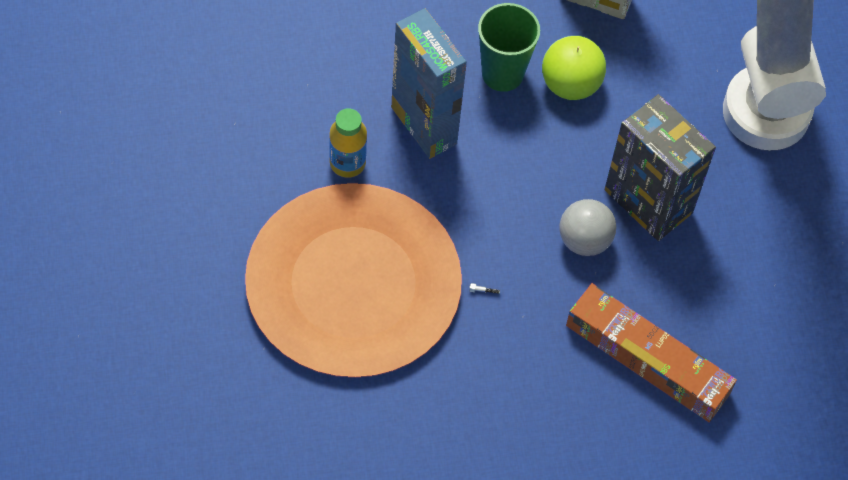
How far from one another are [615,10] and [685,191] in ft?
1.054

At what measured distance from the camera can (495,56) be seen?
2.318 metres

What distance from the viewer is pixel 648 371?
86.76 inches

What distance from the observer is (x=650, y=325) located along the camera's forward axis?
7.259ft

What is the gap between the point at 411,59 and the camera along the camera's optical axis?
7.321 ft

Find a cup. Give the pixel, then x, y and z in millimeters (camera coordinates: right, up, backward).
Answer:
[506,44], at (102, 242, -2398)

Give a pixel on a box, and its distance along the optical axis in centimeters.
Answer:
(658, 167), 219.6 centimeters

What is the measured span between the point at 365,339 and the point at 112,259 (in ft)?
1.029

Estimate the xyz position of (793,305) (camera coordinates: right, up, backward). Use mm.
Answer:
(435, -77, -2278)

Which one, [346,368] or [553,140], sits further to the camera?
[553,140]

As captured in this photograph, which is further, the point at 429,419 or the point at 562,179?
the point at 562,179

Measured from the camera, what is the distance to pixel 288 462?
2.158m

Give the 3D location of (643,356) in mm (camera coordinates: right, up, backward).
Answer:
(249, -132, -2194)

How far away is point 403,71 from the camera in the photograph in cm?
227.6

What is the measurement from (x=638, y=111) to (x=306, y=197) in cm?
40.7

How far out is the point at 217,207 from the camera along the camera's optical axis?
230.5cm

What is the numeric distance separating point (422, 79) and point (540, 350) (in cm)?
34.1

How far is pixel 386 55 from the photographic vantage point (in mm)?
2416

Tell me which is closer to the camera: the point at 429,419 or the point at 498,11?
the point at 429,419
